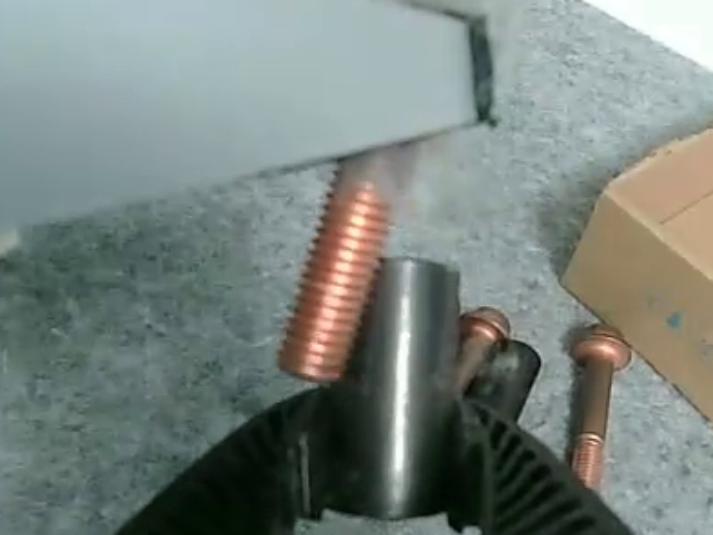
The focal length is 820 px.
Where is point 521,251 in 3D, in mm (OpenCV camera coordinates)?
(65, -6, 320)

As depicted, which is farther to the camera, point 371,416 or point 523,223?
point 523,223

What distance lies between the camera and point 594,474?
0.246 meters

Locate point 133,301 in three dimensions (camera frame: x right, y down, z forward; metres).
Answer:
(-0.073, 0.011, 0.280)

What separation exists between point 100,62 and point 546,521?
2.73 inches

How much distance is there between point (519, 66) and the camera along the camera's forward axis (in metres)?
0.416

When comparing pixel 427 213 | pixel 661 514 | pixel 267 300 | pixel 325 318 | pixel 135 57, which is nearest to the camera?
pixel 135 57

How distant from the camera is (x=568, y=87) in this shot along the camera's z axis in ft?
1.342

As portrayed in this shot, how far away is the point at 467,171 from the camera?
1.148 ft

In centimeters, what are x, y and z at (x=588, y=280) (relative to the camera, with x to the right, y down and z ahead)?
(8.5, 0.5, 29.5)

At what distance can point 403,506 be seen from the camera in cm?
11.3

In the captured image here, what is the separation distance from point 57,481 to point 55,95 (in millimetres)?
190

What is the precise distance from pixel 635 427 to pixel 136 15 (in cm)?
23.8

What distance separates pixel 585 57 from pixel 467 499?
14.53 inches

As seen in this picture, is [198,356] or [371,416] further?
[198,356]

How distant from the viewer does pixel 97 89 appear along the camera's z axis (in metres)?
0.071

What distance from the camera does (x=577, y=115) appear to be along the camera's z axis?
39.2 cm

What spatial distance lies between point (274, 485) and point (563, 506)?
0.117 ft

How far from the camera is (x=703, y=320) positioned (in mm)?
260

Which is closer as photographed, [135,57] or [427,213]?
[135,57]

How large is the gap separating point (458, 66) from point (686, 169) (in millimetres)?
242

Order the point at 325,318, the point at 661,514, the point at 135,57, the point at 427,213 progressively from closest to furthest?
the point at 135,57
the point at 325,318
the point at 661,514
the point at 427,213

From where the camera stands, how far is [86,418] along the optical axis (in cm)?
24.8
